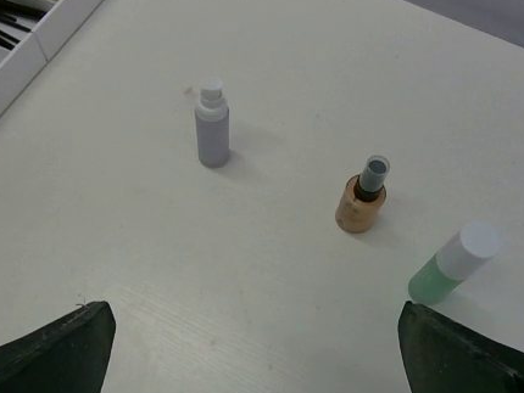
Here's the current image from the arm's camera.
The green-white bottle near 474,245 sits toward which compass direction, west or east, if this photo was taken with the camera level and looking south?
west
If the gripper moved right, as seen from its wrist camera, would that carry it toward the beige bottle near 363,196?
yes
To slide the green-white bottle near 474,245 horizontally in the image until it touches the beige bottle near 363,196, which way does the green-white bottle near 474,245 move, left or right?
left
